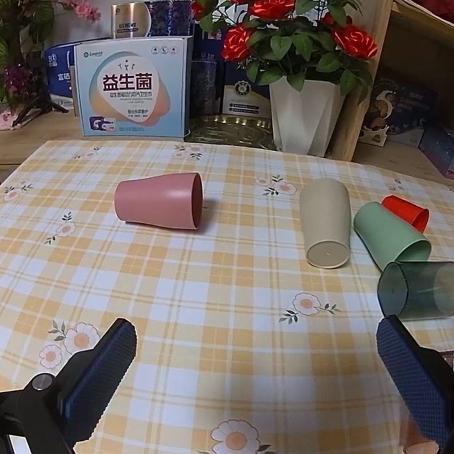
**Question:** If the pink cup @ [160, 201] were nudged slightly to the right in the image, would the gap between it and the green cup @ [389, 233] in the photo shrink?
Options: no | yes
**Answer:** yes

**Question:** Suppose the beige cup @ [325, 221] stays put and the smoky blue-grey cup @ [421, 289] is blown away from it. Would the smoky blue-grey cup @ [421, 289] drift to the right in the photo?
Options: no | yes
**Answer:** yes

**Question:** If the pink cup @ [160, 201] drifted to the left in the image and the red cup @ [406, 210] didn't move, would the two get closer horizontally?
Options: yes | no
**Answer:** no

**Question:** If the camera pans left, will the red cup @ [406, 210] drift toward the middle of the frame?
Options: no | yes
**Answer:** no

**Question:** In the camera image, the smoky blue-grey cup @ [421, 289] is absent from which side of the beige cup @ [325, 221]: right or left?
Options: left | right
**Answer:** left

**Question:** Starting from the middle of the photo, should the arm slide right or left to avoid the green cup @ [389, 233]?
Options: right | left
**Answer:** left

